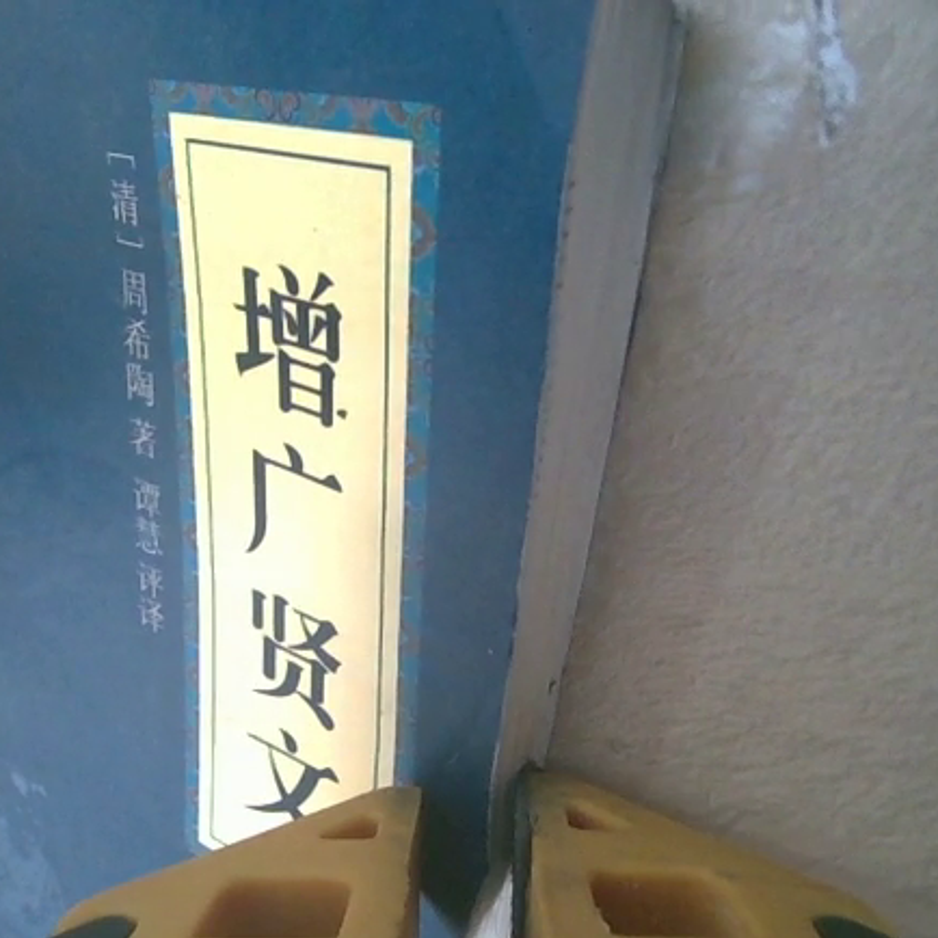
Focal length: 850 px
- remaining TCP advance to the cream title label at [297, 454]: 1 cm
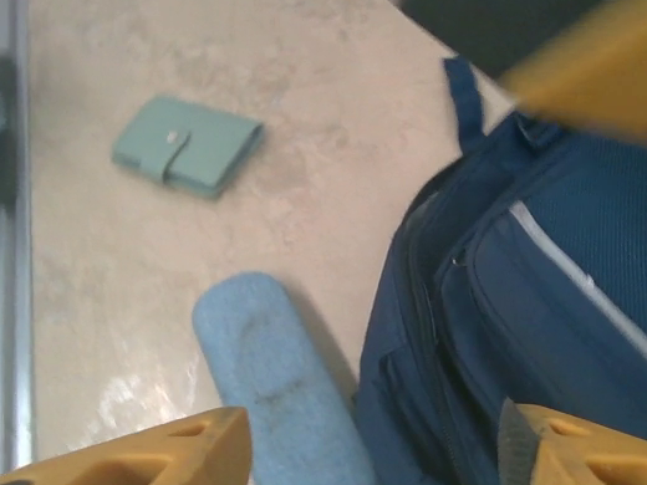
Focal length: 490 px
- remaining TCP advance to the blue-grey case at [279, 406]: 13 cm
